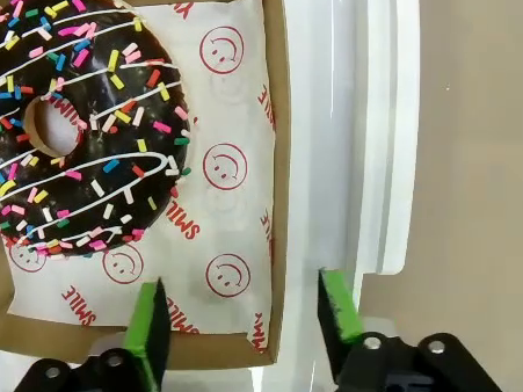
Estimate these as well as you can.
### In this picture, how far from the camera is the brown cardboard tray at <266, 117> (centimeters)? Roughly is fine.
16

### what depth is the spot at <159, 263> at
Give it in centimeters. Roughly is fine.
17

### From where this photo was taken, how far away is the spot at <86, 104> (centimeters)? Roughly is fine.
11

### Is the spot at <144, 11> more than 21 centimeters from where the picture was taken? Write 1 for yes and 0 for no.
0

